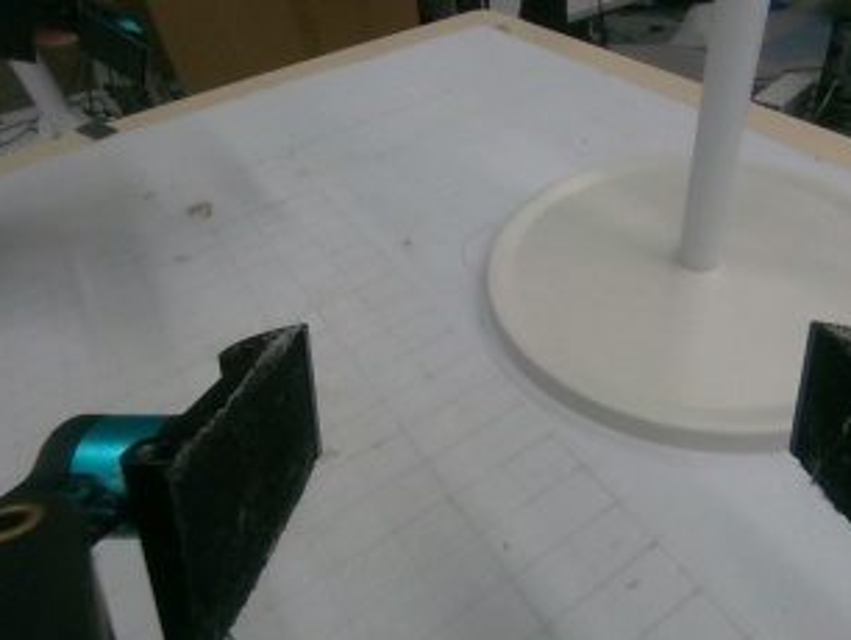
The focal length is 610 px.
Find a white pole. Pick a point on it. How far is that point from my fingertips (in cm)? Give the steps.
Where the fingertips would meet: pixel (540, 367), depth: about 11.2 cm
White pole: pixel (732, 93), depth: about 23.1 cm
Ahead = object depth - fingertip depth = 23.1 - 11.2 = 11.9 cm
Right of the fingertips: about 8.3 cm
Down from the fingertips: about -9.8 cm
Total distance = sqrt(ahead^2 + right^2 + down^2) = sqrt(11.9^2 + 8.3^2 + (-9.8)^2) = 17.5 cm
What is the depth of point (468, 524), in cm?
21.8
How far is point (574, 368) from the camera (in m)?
0.253
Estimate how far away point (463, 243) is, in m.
0.344
